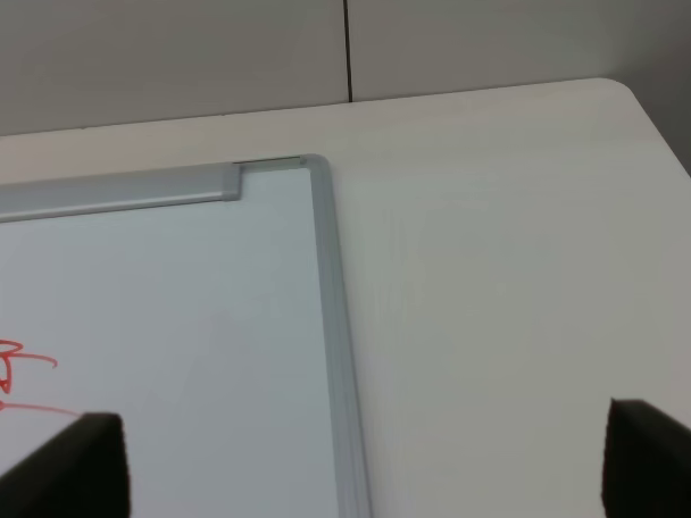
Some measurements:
<question>The point at [325, 473] or the point at [451, 111]: which one is nearer the camera?</question>
<answer>The point at [325, 473].</answer>
<question>Where along the depth axis is the point at [659, 53], counting from the camera? No need to be exact.</question>
<answer>68 cm.</answer>
<question>Looking at this photo, what's the depth of the point at [594, 436]? No need to be exact.</question>
<answer>40 cm.</answer>
<question>How far does the point at [404, 501] lie from the point of view of this shot? No need to be exact.</question>
<answer>38 cm.</answer>
<question>Between the point at [632, 479] and the point at [502, 35], which is at greater depth?</question>
<answer>The point at [502, 35].</answer>
